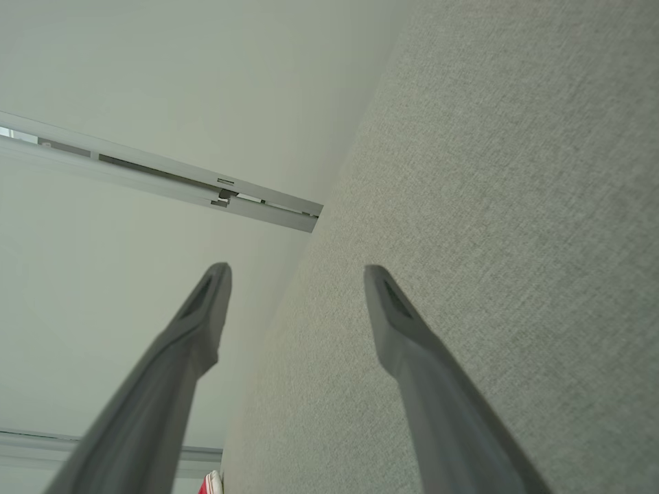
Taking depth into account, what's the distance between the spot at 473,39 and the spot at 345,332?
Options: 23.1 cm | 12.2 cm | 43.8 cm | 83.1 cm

23.1 cm

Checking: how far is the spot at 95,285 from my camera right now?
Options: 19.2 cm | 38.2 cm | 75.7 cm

75.7 cm

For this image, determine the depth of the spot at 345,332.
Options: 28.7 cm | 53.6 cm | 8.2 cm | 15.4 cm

28.7 cm

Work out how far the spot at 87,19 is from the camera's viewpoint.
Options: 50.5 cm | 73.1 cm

50.5 cm

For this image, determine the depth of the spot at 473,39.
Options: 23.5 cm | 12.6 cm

23.5 cm

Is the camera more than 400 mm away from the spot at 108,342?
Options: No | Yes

Yes

